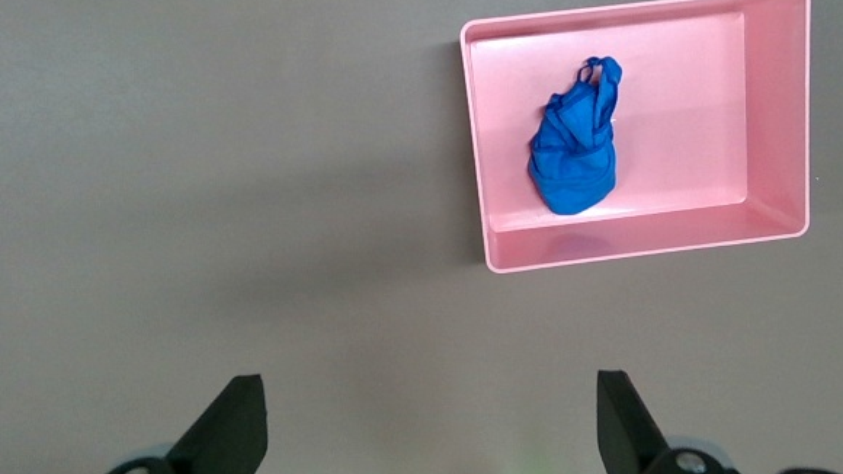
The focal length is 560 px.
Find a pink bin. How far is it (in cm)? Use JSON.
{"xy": [712, 106], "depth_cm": 61.6}
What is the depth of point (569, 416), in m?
0.69
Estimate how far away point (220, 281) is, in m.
0.65
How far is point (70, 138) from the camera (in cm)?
60.8
